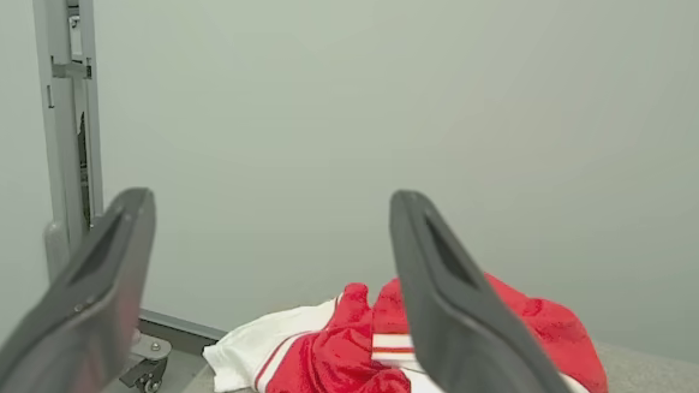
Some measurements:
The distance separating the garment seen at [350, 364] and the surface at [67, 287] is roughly 0.33 m.
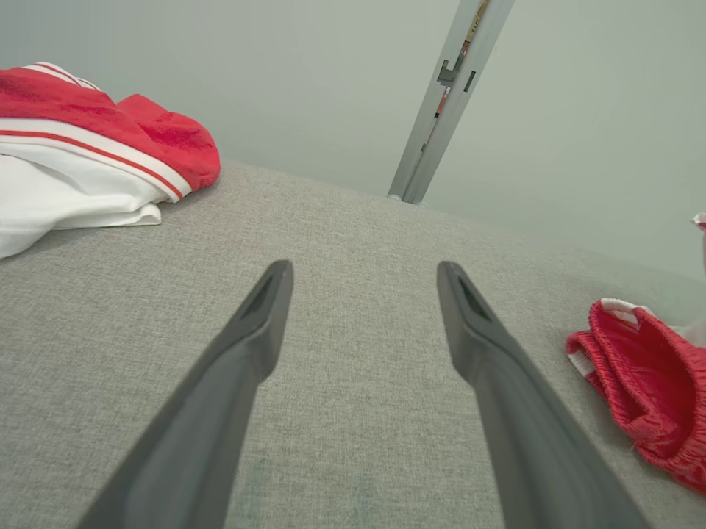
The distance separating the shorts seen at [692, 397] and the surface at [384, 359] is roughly 0.19 m.
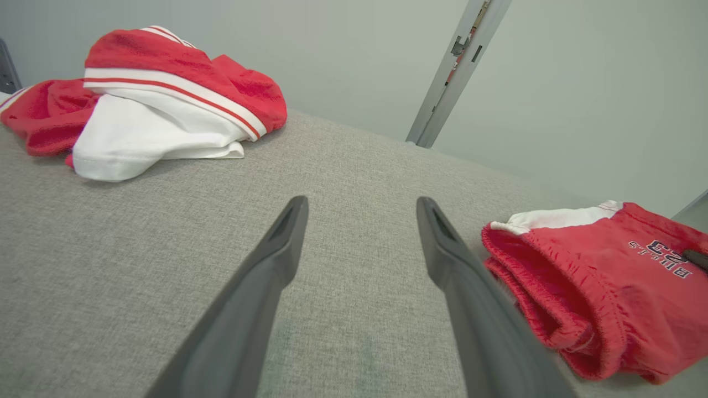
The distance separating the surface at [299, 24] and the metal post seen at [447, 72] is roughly 0.34 m.
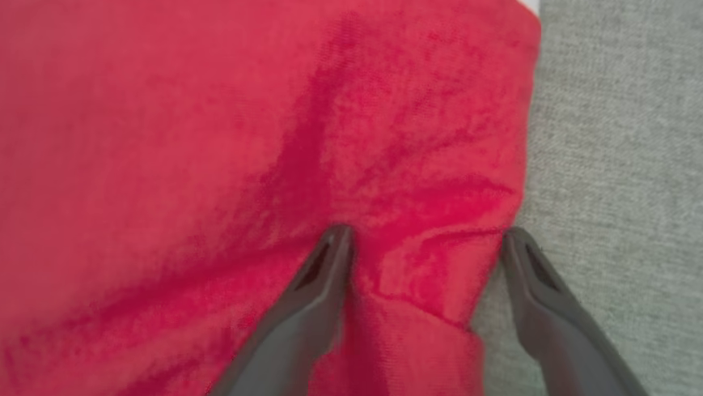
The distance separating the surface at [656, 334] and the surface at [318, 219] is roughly 0.08 m.
